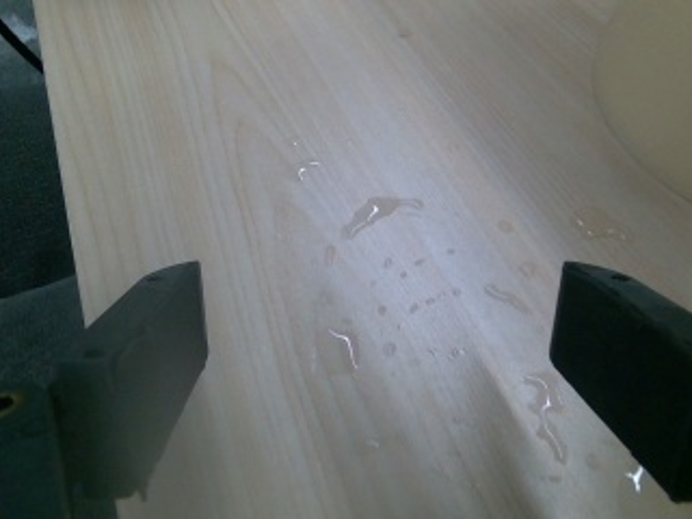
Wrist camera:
(1) Which is the closer of the two, the spot at (219, 63) or the spot at (115, 193)?
Solution: the spot at (115, 193)
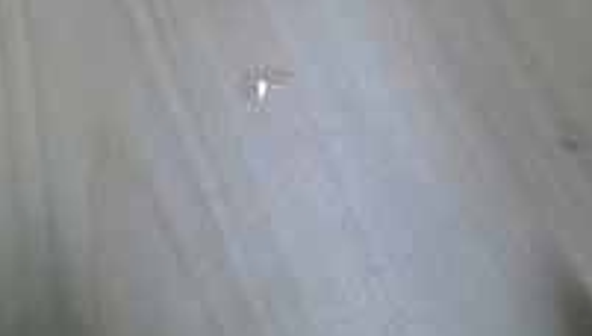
(2) Which is the closer of the two, the spot at (51, 249) or the spot at (122, 48)?
Solution: the spot at (51, 249)
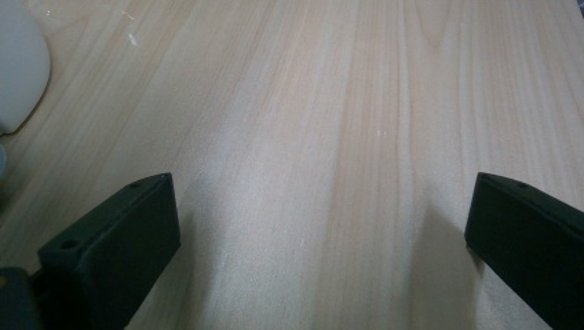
(3) Which is the closer of the two, the spot at (112, 72) or the spot at (470, 222)?
Solution: the spot at (470, 222)
